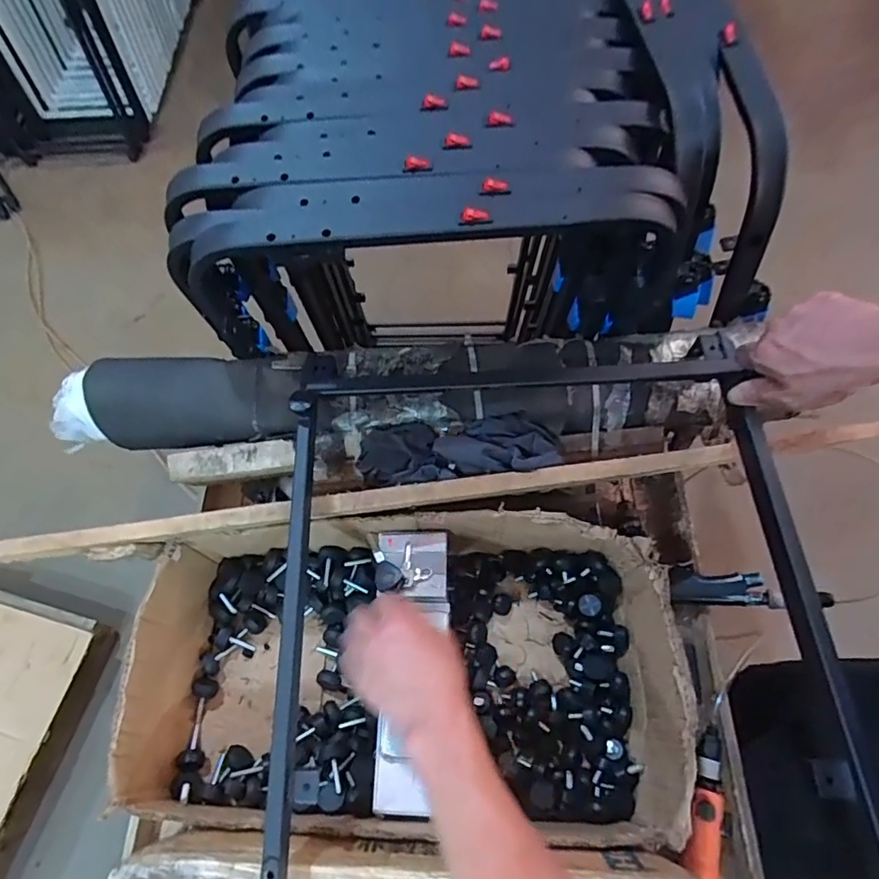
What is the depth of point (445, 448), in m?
0.606
